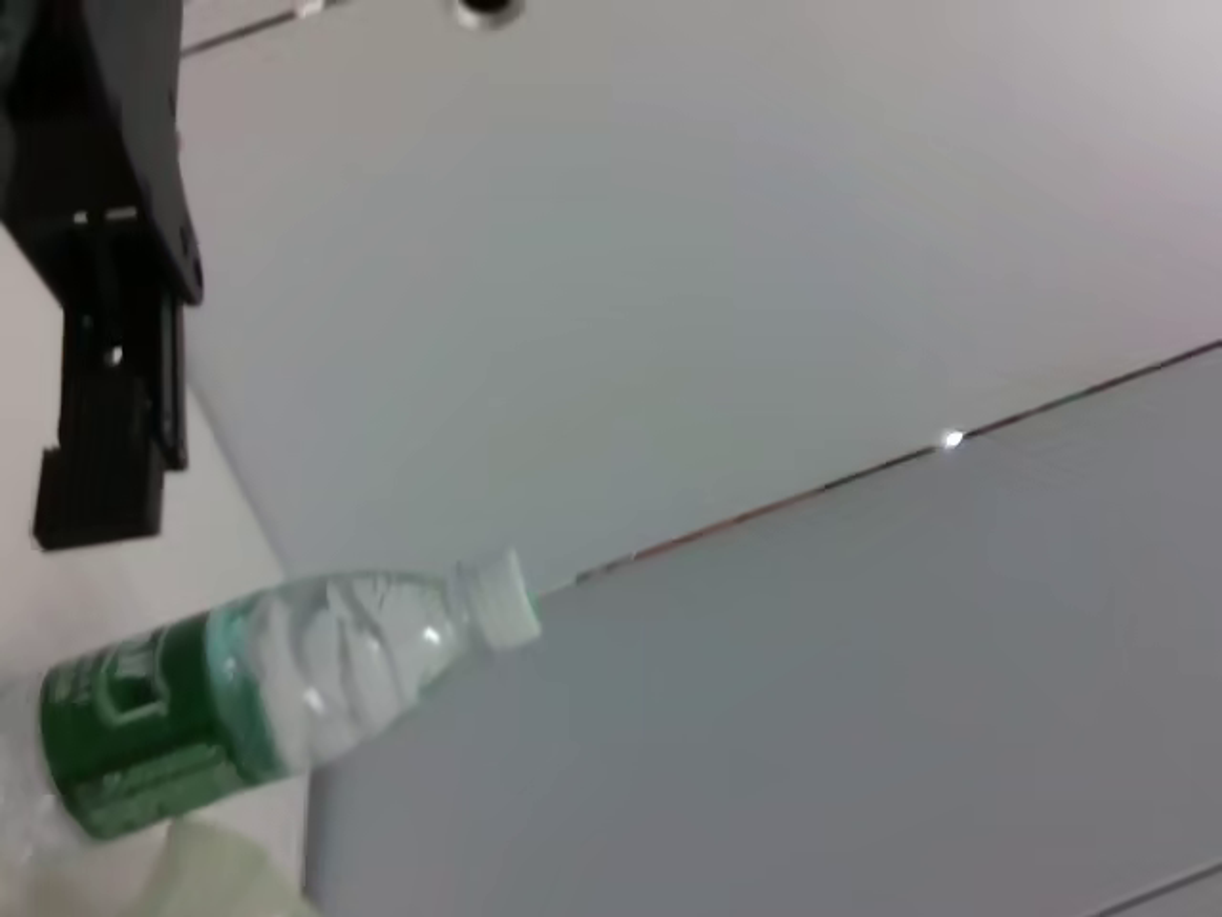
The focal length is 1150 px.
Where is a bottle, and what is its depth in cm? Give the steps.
Position in the image: (252, 692)
Edges: (223, 606), (282, 776)
Size in pixels = √((282 - 223)² + (776 - 606)²) = 180 px
Actual size ≈ 5.6 cm
Depth = focal length × actual size / size in pixels = 1150 × 5.6 / 180 = 35.8 cm
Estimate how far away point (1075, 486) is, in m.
0.748
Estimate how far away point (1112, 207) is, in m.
0.782
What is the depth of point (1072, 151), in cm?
76.2
